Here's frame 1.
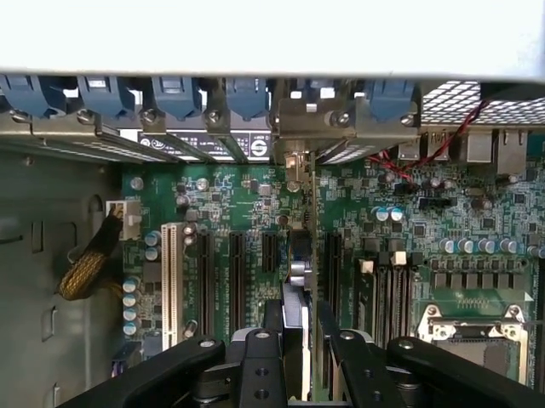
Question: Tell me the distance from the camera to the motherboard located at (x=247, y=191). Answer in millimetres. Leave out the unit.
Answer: 216

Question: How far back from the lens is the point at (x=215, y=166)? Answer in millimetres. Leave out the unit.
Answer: 216

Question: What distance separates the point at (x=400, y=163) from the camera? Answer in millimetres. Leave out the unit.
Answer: 211

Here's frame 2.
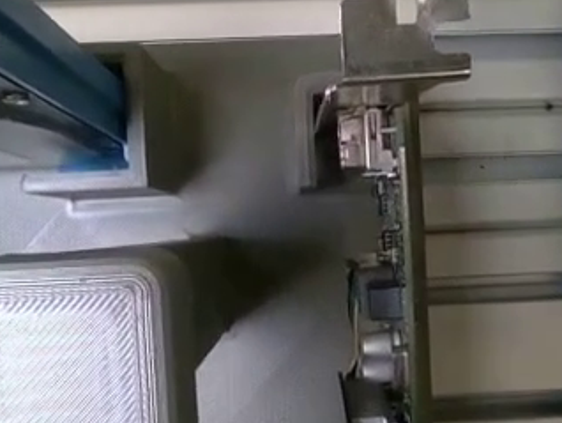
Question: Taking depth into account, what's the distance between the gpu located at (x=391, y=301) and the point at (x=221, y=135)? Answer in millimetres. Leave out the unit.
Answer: 97

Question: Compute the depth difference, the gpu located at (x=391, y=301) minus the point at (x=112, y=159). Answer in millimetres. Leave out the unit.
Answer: -40

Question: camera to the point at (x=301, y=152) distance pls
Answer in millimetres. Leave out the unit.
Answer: 184

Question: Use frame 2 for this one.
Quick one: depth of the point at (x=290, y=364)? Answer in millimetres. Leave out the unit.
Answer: 221

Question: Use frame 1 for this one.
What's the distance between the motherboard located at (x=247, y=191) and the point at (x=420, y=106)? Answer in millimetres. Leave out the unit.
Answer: 129

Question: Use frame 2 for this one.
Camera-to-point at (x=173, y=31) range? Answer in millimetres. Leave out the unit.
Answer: 231

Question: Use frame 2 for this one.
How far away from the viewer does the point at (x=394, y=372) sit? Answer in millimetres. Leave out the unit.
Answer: 147

